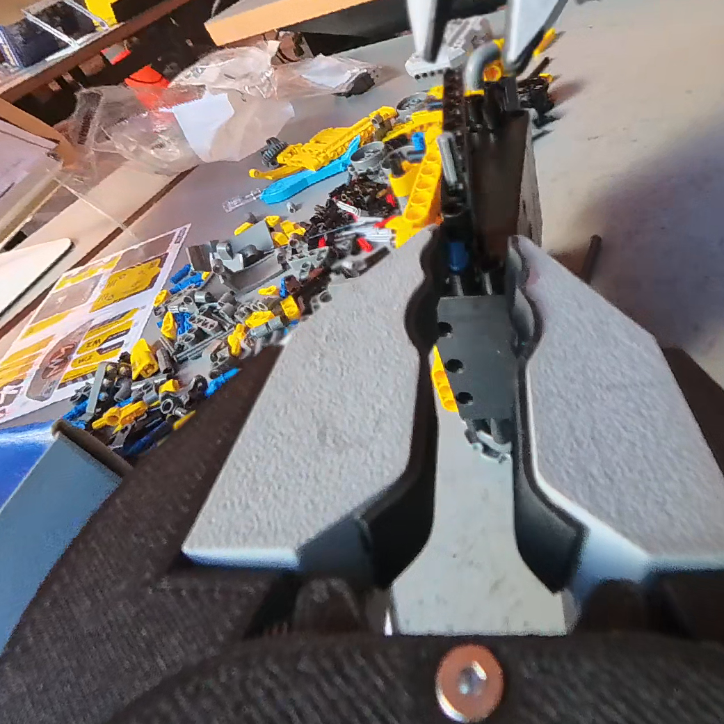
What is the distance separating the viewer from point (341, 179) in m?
0.46

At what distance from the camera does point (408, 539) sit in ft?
0.25

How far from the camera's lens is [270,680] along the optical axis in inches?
2.23

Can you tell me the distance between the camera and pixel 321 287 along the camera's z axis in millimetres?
350

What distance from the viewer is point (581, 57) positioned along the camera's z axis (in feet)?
1.40

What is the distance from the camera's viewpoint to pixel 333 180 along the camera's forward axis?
18.17 inches

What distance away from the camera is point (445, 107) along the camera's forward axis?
15.9 cm

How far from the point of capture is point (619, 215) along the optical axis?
0.897 feet

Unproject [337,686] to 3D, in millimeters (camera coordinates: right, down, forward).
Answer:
(-1, 28, 55)

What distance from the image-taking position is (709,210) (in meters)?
0.24
